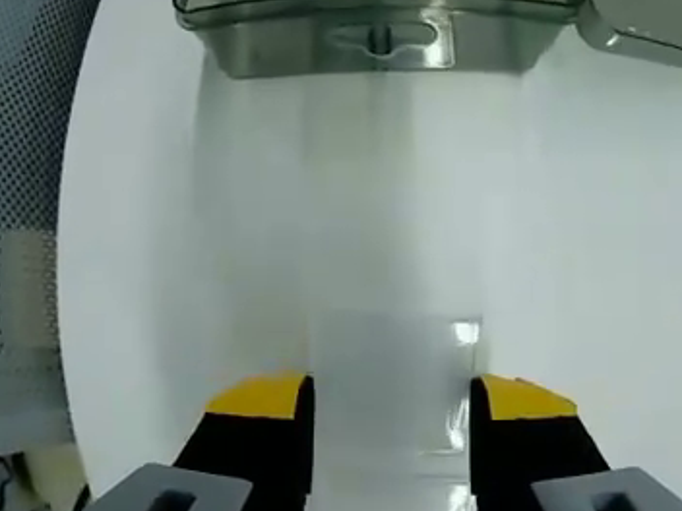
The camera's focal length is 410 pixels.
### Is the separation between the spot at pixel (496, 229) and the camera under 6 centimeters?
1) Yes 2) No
2

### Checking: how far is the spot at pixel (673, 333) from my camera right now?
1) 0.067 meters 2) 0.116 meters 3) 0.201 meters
2

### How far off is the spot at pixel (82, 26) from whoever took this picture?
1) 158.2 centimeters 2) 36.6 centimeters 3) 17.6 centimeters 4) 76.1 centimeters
3

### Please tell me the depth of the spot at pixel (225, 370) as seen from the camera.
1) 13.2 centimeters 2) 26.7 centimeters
1

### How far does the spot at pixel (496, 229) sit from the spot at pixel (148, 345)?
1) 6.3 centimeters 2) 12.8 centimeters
2

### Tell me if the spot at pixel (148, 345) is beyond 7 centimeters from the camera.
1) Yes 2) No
1

